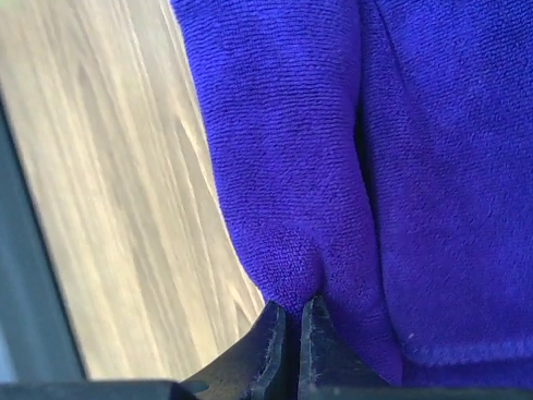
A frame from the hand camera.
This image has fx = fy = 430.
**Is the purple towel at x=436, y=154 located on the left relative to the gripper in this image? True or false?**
false

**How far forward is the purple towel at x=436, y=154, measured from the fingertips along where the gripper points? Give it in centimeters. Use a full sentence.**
In the gripper's forward direction, the gap from the tips to the purple towel at x=436, y=154 measures 2.7 cm.

